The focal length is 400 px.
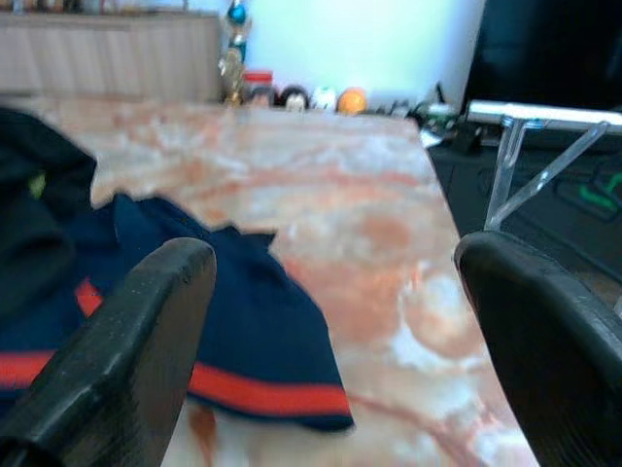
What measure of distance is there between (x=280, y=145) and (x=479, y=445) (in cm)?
50.8

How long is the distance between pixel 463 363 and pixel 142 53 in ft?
3.08

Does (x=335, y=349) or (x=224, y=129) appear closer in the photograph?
(x=335, y=349)

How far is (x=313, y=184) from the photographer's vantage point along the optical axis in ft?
1.61

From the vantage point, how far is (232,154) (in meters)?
0.58

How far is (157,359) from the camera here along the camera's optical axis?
0.07 m

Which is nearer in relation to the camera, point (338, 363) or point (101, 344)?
point (101, 344)

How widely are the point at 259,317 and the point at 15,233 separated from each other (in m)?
0.13

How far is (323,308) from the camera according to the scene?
291 millimetres

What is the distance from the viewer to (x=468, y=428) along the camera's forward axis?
0.694 ft

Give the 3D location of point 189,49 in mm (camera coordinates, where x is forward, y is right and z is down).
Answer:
(1106, -350, -517)

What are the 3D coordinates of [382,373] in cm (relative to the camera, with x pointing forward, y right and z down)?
(24.1, 4.2, 8.6)

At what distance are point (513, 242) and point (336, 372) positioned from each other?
15.1 centimetres

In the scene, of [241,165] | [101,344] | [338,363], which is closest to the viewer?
[101,344]

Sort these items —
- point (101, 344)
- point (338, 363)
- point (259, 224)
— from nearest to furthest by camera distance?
1. point (101, 344)
2. point (338, 363)
3. point (259, 224)

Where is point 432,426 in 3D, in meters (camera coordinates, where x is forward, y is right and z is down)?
(0.212, 0.064, 0.105)

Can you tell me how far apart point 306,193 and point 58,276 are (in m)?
0.30

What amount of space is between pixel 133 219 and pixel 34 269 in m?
0.06

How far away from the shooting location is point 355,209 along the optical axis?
0.43m

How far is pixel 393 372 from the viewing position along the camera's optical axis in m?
0.24

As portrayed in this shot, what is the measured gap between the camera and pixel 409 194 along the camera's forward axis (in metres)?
0.48

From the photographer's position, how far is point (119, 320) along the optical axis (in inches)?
2.50
